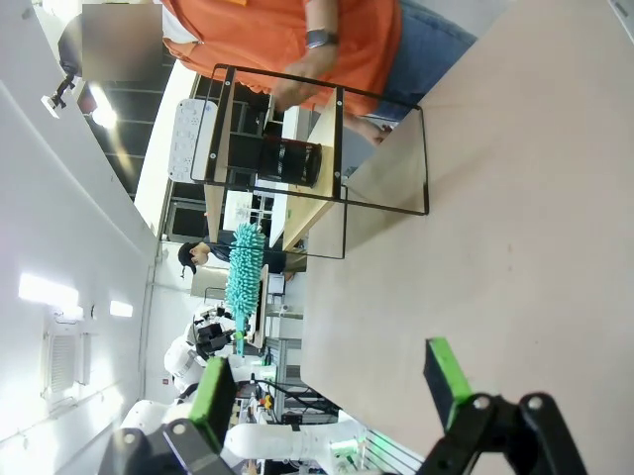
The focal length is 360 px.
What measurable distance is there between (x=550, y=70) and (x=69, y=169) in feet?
10.38

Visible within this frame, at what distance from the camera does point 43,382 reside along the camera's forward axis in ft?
6.91

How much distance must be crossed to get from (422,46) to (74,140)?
2.87 m

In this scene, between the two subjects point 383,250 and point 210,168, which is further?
point 383,250

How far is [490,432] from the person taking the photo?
88 mm

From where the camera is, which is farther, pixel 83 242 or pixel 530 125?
pixel 83 242

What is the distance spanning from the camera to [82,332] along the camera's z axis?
2947 mm

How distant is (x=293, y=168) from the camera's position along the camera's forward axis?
0.59 m

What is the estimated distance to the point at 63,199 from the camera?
245.4 centimetres

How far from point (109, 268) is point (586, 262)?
14.297ft

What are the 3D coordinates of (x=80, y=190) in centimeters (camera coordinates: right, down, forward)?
(-216.8, -49.7, 273.5)

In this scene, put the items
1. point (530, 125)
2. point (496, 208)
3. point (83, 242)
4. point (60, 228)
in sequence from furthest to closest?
point (83, 242), point (60, 228), point (496, 208), point (530, 125)

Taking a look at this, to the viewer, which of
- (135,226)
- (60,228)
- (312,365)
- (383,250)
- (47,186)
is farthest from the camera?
(135,226)

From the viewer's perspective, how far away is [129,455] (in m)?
0.08

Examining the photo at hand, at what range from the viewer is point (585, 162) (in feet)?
0.85

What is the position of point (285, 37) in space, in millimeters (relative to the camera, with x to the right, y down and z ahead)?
(-68, -441, 666)

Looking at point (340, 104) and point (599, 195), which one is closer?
point (599, 195)

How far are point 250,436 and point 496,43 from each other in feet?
3.41

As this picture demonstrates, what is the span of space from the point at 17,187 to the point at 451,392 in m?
2.68

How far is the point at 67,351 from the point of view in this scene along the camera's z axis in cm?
260.6

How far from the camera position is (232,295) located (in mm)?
1041

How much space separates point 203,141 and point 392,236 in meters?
0.38

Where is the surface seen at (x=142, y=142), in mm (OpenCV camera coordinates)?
(-2850, -1653, 5148)
